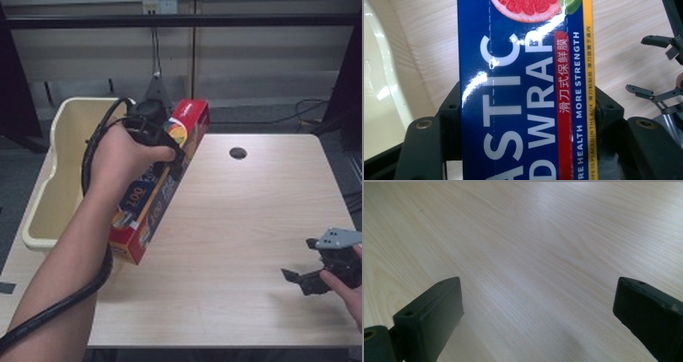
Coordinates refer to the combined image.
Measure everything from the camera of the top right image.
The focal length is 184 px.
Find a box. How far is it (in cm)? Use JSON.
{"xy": [523, 82], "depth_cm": 6.9}
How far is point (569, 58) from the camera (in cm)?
7.0
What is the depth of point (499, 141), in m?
0.070
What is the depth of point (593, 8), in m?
0.382
